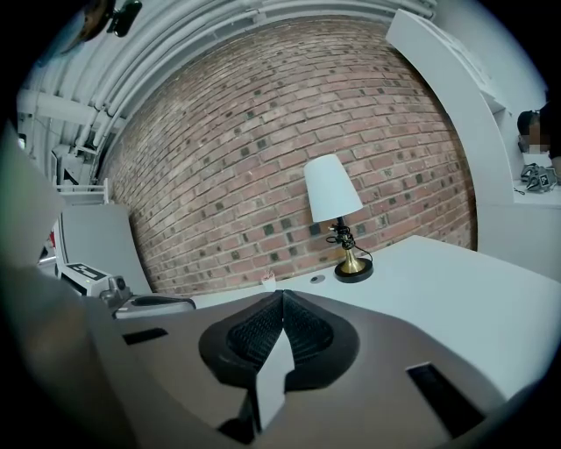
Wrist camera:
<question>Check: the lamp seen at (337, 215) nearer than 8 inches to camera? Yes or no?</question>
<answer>No</answer>
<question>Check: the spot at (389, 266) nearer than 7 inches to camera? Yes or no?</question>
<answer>No</answer>
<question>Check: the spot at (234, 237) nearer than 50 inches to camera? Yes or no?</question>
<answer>Yes</answer>
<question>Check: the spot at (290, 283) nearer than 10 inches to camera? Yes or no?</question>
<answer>No</answer>
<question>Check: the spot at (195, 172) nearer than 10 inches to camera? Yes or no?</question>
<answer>No</answer>
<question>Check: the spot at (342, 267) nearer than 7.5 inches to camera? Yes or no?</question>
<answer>No</answer>
